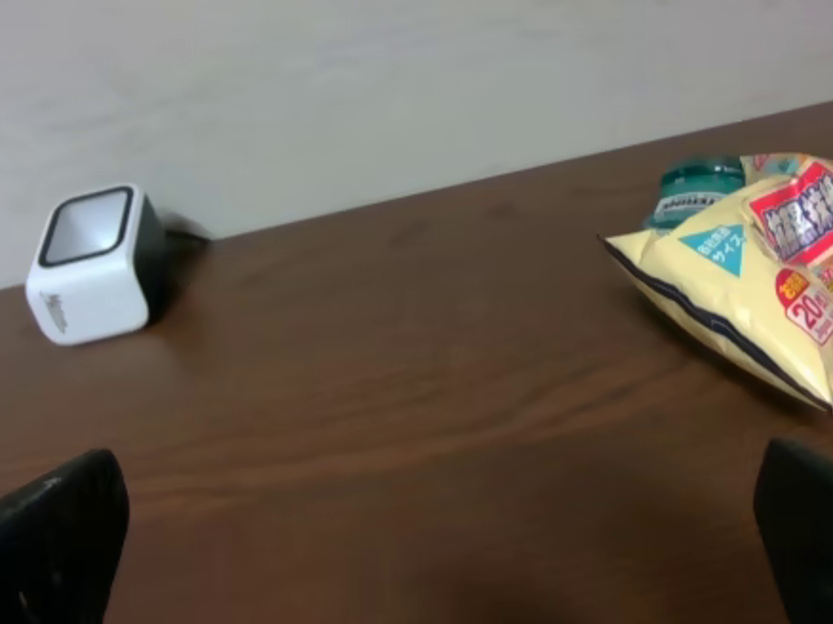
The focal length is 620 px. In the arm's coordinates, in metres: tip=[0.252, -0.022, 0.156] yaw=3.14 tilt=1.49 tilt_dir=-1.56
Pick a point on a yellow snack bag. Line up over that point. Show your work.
Yellow snack bag: pixel (761, 263)
Going straight down, the gripper lands: below the picture
Offset right in the picture ≈ 0.134 m
Offset up in the picture ≈ 0.181 m
Picture right, in the arm's axes = (cos(yaw), sin(yaw)) = (cos(3.14), sin(3.14)) = (-1.000, 0.002)
Picture up, in the arm's axes = (-sin(yaw), cos(yaw)) = (-0.002, -1.000)
Move = offset right · picture right + offset up · picture up = 0.134 · (-1.000, 0.002) + 0.181 · (-0.002, -1.000) = (-0.134, -0.181) m
Goal = tip + move = (0.252, -0.022) + (-0.134, -0.181) = (0.118, -0.203) m
Distance to move = √((-0.134)² + (-0.181)²) = 0.225 m
Lined up to begin with (within 0.02 m)? 0.225 ≥ 0.02, so no
